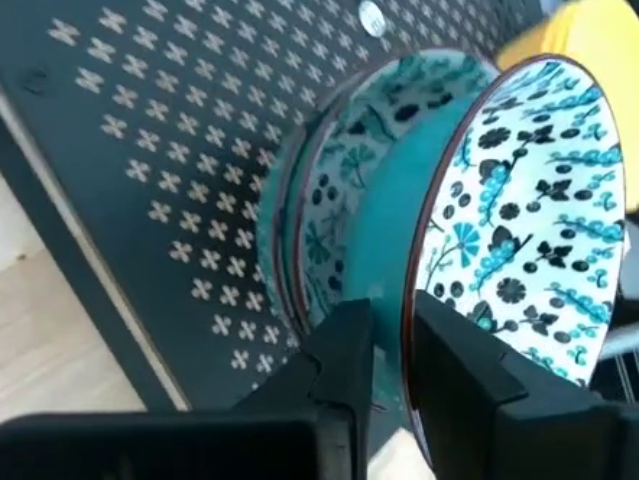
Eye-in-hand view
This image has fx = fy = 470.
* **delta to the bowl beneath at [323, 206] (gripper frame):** left 0.015 m; up 0.014 m; forward 0.031 m
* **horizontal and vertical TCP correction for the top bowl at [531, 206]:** right 0.064 m; up 0.001 m
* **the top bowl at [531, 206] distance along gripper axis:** 0.075 m
